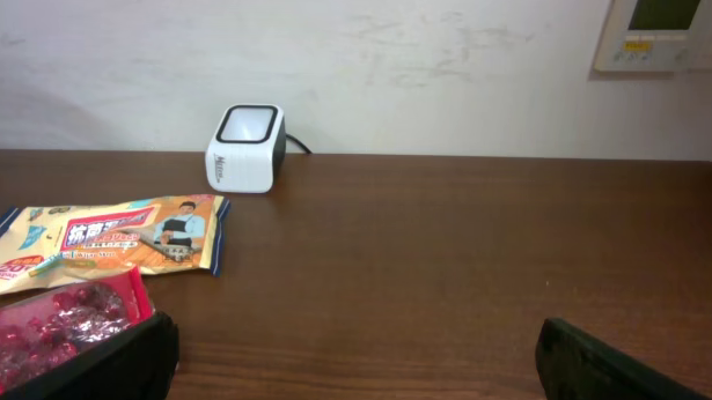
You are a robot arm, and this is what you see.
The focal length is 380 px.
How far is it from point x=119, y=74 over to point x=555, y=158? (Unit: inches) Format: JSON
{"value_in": 28.1}
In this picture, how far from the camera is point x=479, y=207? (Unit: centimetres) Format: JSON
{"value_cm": 48.2}
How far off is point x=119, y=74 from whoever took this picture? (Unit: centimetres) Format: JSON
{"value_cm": 58.1}
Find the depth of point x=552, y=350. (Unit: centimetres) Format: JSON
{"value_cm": 8.8}
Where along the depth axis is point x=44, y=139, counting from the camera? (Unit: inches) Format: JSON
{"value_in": 25.1}
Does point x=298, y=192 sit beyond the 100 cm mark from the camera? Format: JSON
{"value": false}
